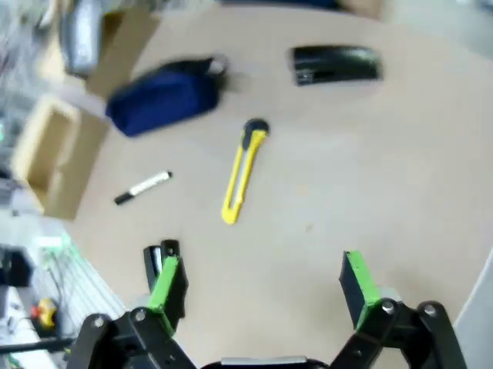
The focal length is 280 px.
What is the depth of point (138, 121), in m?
0.46
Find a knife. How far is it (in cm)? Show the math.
Location: (243, 171)
Endpoints: (223, 220), (260, 119)
Size in pixels = sqrt((260 - 223)^2 + (220 - 119)^2) = 108 px
Actual size ≈ 14.8 cm
Depth = focal length * actual size / size in pixels = 280 * 14.8 / 108 = 38.4 cm
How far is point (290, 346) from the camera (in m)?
0.32
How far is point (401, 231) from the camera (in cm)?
28.7
